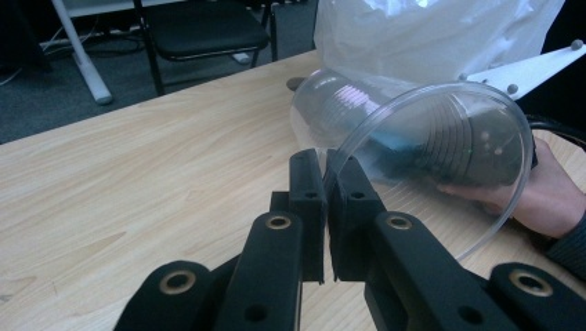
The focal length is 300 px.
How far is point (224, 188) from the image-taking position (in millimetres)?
331

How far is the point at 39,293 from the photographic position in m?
0.24

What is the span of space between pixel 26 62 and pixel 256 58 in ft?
3.31

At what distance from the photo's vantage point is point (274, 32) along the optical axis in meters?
1.05

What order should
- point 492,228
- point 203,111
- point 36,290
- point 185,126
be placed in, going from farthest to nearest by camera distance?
point 203,111
point 185,126
point 36,290
point 492,228

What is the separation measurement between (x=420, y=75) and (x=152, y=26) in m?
1.01

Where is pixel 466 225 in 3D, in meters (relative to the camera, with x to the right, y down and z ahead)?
(0.094, 0.032, 0.161)

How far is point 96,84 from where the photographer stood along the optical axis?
4.577 feet

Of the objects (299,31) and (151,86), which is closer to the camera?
(151,86)

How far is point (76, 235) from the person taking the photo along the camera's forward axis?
0.912ft

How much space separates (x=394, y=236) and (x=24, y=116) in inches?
67.16

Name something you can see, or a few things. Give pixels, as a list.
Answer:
- cup [416,131]

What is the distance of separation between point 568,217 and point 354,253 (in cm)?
29.6

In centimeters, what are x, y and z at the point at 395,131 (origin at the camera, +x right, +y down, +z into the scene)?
(6.2, -2.1, 18.2)

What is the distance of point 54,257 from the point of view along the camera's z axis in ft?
0.86

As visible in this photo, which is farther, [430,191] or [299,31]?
[299,31]

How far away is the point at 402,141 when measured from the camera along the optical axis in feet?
0.59

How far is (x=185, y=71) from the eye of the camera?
5.034ft
